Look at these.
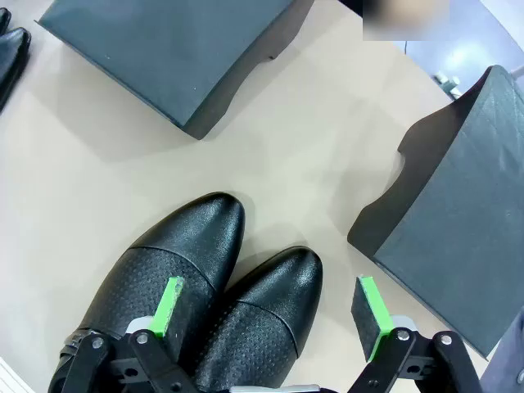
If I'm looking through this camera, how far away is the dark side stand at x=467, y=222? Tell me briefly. Depth: 8.8 in.
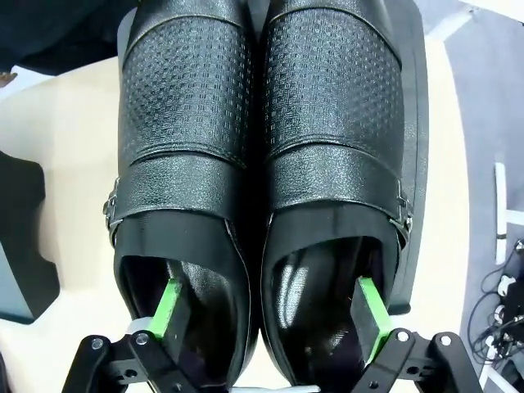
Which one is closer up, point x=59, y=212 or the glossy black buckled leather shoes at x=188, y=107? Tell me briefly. Should be the glossy black buckled leather shoes at x=188, y=107.
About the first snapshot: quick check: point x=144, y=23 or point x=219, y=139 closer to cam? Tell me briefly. point x=144, y=23
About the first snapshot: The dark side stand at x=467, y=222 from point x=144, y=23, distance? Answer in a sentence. They're about 12.9 in apart.
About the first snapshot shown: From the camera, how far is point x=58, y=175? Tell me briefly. Around 9.5 in.
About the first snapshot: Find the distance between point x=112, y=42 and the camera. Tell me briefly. Somewhere near 7.9 in.
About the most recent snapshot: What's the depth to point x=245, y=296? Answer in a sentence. The camera is 4.2 in from point x=245, y=296.
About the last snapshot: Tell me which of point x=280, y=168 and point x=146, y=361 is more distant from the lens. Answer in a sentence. Point x=280, y=168 is deeper.
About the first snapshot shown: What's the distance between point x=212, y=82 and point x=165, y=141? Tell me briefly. approx 3.3 in
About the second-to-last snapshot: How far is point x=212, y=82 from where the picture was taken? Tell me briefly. Somewhere near 8.1 in.
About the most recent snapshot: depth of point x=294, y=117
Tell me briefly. Roughly 4.3 in from the viewpoint.
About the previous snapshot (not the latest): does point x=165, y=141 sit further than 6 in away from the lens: Yes.
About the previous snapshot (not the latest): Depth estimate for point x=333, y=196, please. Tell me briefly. Maybe 11.2 in.
